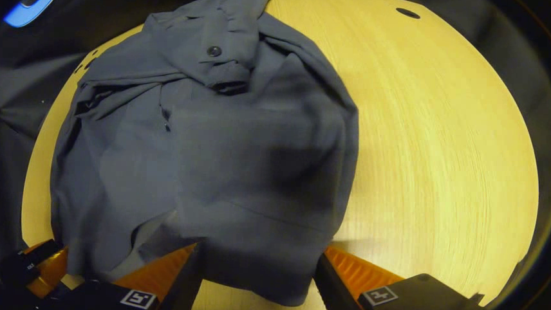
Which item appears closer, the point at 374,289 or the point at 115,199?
the point at 374,289

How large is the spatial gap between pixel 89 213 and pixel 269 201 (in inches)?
8.17

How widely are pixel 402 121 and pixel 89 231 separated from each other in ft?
1.178

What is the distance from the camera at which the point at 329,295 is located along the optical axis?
87mm

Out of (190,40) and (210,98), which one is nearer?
(210,98)

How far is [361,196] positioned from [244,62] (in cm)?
17.3

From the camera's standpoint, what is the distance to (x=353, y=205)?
0.491 ft

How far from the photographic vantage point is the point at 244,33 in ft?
0.604

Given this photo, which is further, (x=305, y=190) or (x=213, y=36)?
(x=213, y=36)

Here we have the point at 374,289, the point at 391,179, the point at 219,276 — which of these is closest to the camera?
the point at 374,289

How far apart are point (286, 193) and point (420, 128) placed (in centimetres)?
15.1

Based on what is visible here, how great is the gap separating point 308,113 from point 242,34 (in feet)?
0.400

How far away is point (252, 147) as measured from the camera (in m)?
0.148

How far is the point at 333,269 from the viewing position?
9.9 cm

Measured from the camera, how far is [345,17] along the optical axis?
0.839ft

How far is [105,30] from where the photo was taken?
1.114 feet

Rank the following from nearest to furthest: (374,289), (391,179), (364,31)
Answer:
1. (374,289)
2. (391,179)
3. (364,31)

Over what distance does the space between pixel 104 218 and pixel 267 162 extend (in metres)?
0.189

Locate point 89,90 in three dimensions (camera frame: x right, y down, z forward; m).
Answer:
(-0.262, -0.111, 0.192)

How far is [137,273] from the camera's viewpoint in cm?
7.7

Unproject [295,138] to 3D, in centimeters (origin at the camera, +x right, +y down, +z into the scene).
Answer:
(1.6, -1.4, 15.6)

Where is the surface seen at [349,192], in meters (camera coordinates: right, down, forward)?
(0.058, 0.032, 0.151)

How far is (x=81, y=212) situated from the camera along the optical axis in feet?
0.501
